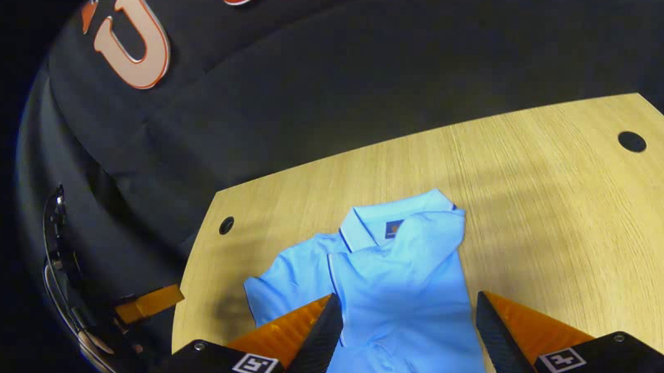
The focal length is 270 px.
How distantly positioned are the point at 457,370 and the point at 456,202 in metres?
0.26

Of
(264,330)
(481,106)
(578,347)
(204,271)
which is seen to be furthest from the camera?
(204,271)

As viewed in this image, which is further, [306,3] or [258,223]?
[258,223]

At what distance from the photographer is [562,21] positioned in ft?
0.62

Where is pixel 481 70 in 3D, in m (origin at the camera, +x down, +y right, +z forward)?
(-0.206, 0.216, 0.321)

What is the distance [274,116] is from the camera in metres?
0.47

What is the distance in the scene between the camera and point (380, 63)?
0.35 m

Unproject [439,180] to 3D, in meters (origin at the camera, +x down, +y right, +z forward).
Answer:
(-0.011, 0.167, 0.388)

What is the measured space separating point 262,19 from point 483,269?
18.27 inches

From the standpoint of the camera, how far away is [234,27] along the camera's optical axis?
0.991ft

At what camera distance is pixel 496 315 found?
94 millimetres

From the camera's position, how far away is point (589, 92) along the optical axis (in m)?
0.29

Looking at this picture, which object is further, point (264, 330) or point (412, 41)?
point (412, 41)

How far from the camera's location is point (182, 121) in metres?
0.48

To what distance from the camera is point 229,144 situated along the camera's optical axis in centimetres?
54.8

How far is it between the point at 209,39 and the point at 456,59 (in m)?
0.38

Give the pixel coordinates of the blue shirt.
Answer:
[387, 329]

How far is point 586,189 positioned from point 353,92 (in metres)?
0.39
